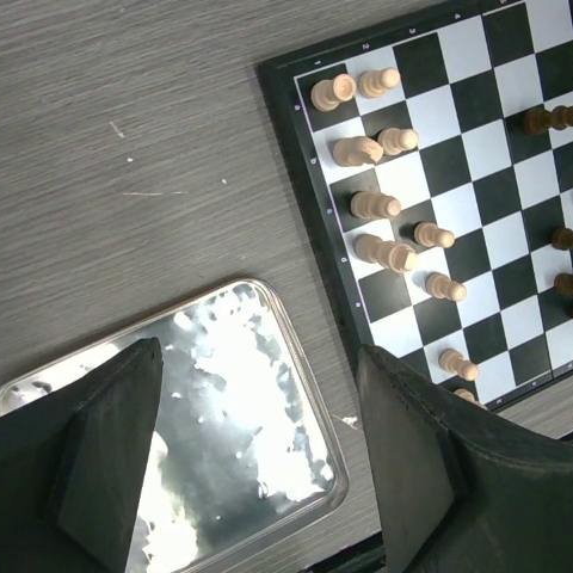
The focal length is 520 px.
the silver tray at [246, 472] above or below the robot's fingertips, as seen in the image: below
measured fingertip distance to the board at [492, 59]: 28 centimeters
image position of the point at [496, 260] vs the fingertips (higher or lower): higher
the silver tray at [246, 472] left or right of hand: left
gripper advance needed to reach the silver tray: 5 centimeters
